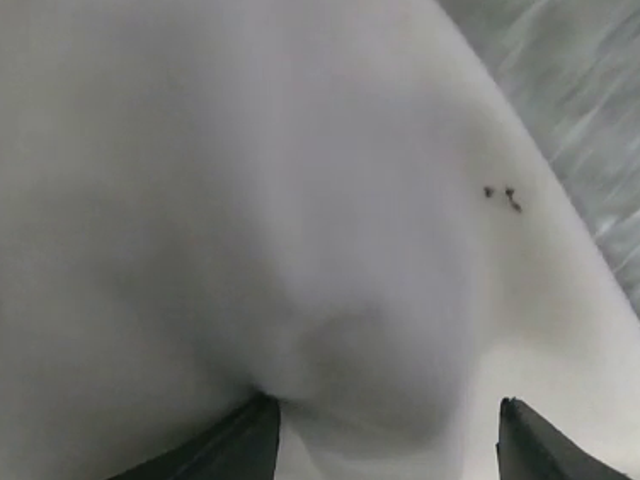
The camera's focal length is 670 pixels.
Input: Left or right: where is the cloth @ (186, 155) relative to the jaws?
Output: Left
Input: What forward distance along the tool axis separates the fingertips from the cloth? In cm, please. Roughly is fine. Say it as you would aloud.
Output: One centimetre
